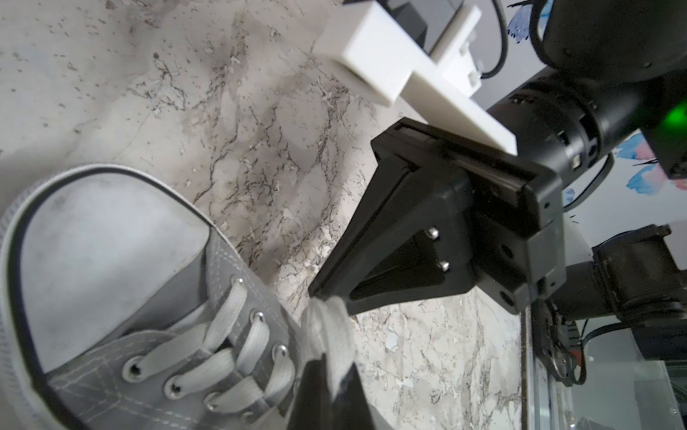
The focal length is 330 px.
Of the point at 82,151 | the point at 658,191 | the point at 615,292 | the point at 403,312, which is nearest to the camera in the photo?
the point at 82,151

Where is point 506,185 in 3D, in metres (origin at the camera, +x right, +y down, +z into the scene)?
(0.066, -0.012, 0.139)

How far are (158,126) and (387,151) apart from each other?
13.2 cm

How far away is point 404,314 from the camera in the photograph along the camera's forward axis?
0.279 m

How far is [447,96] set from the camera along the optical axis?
0.403 feet

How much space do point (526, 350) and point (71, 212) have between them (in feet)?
1.419

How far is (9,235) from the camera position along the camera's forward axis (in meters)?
0.104

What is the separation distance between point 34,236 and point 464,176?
0.161 metres

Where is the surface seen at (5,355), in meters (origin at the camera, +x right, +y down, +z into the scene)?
(-0.107, 0.041, 0.103)

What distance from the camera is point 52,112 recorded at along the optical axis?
0.493ft

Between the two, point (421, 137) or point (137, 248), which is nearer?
point (137, 248)

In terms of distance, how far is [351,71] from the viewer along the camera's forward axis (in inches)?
3.91

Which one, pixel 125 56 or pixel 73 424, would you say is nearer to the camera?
pixel 73 424

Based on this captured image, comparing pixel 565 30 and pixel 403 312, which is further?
pixel 403 312

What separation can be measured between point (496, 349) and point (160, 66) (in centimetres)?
37.7

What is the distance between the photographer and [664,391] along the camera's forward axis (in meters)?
0.746

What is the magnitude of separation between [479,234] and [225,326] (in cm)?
11.6

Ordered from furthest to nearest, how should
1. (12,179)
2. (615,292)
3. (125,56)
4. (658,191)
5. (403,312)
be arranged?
1. (658,191)
2. (615,292)
3. (403,312)
4. (125,56)
5. (12,179)

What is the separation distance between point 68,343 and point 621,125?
244mm

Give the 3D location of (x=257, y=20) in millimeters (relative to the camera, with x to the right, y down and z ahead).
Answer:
(-74, -157, 272)

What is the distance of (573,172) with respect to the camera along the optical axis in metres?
0.163

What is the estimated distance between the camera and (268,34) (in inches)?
10.88

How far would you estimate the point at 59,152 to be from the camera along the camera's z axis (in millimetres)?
148
